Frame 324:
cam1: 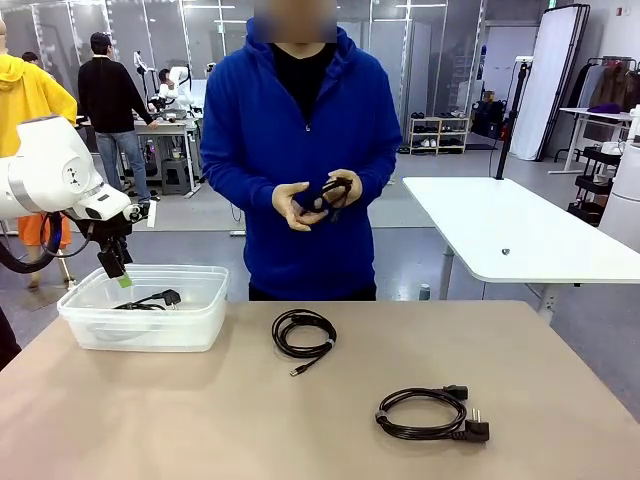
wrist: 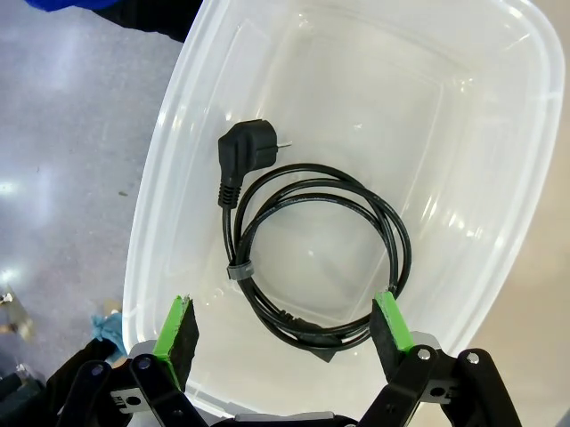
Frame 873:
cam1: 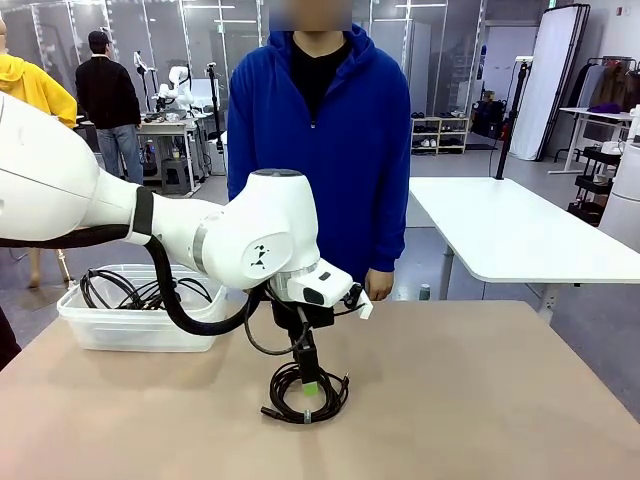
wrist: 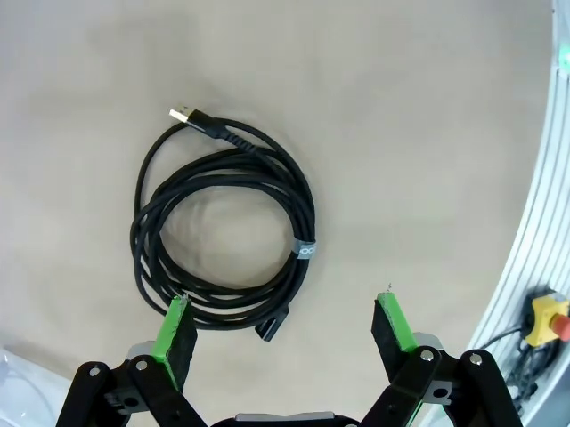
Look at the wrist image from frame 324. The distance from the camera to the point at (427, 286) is 22.8 cm.
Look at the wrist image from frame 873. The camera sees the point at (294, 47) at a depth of 19.3 cm.
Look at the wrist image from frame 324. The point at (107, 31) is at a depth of 114.0 cm.
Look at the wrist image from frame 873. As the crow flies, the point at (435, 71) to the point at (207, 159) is 17.3 cm.
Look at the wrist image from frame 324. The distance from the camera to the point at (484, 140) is 20.1 cm.
